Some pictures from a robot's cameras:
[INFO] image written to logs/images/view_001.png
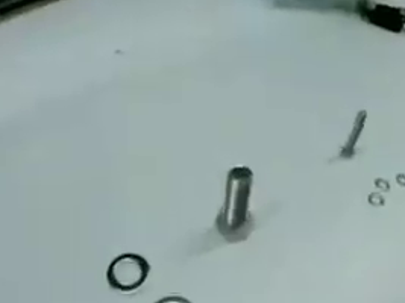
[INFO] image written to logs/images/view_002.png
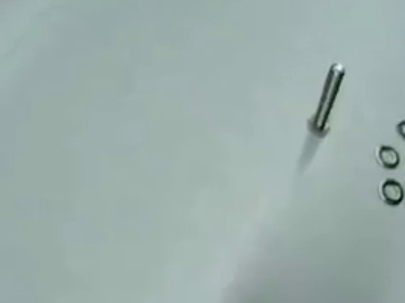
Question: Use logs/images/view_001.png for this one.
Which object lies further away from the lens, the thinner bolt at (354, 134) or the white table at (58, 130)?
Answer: Farther: the white table

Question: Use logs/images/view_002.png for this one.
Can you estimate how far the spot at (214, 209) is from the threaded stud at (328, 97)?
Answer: 10.3 cm

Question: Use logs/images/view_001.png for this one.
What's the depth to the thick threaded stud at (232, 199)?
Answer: Maybe 24.2 cm.

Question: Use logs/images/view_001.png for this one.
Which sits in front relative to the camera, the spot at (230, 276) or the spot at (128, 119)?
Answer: That's the spot at (230, 276).

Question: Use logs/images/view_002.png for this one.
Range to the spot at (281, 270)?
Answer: The depth is 17.8 cm.

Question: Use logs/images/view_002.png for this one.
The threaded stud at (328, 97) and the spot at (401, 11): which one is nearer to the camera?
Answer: The threaded stud at (328, 97) is nearer.

